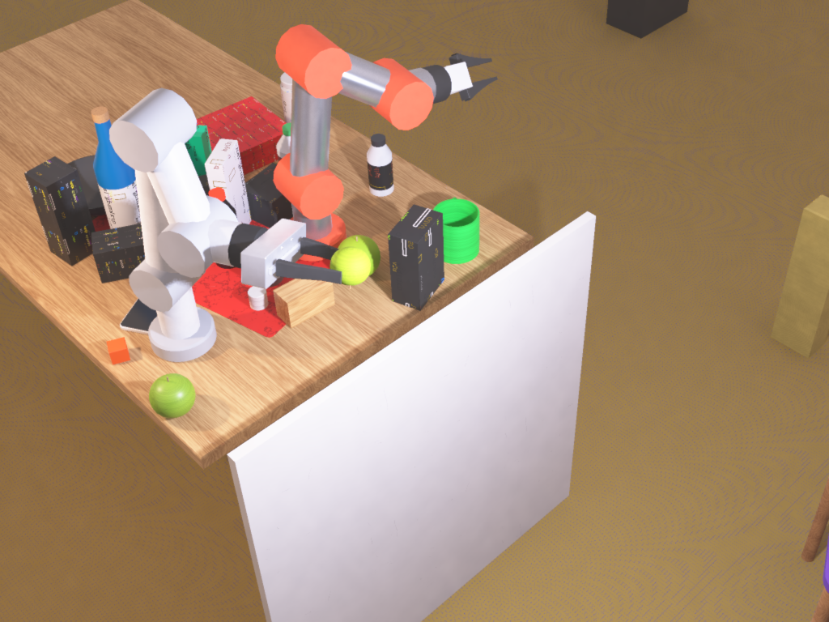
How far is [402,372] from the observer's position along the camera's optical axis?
1838 mm

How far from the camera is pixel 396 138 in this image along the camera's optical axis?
3713 millimetres

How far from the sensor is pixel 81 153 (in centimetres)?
245.6

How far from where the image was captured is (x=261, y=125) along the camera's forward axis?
2.406 meters

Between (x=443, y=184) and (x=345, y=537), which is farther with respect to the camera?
(x=443, y=184)

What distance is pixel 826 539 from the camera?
248.6 cm

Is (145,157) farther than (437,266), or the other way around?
(437,266)

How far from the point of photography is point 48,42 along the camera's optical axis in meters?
2.827

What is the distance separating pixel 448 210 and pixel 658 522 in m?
0.927

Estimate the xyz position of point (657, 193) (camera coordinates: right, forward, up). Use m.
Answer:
(0.758, 3.440, 0.367)

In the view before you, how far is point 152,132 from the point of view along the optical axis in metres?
1.618

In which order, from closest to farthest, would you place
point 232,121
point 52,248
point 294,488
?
point 294,488, point 52,248, point 232,121

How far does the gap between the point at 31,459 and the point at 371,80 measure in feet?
4.628

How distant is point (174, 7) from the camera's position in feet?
14.584

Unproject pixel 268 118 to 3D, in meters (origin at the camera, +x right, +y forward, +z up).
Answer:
(-0.321, 2.423, 0.422)

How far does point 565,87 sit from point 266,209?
78.04 inches

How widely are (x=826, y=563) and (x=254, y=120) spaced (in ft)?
4.778

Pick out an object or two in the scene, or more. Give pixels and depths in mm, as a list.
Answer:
- mug [462, 237]: 2091 mm
- bottle [380, 167]: 2250 mm
